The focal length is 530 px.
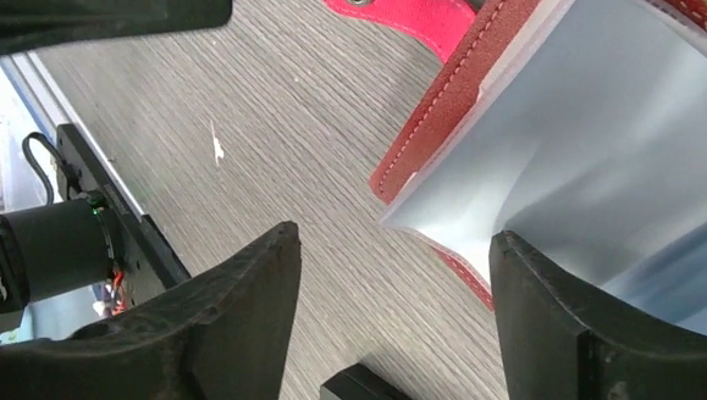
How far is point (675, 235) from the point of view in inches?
4.47

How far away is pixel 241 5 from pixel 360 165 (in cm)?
9.5

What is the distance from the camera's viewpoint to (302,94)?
217 mm

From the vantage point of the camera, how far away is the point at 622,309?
0.279ft

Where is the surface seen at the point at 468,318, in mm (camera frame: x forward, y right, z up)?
(179, 39, -41)

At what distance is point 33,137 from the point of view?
0.439 m

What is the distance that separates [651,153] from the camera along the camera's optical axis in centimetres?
10.6

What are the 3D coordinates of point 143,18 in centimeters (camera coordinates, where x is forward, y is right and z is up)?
(9.7, -3.7, 3.3)

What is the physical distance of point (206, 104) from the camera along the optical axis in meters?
0.276

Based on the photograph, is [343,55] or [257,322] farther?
[343,55]

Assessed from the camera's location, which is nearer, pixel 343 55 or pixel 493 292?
pixel 493 292

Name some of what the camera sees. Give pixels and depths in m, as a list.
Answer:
- card holder (496, 44): 0.119 m

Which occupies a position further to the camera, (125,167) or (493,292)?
(125,167)

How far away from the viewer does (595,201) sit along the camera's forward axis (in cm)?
12.0

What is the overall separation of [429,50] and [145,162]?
24.3 cm

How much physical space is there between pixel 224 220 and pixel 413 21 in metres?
0.175

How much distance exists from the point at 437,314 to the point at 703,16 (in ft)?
0.421

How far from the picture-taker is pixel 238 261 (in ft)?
0.383
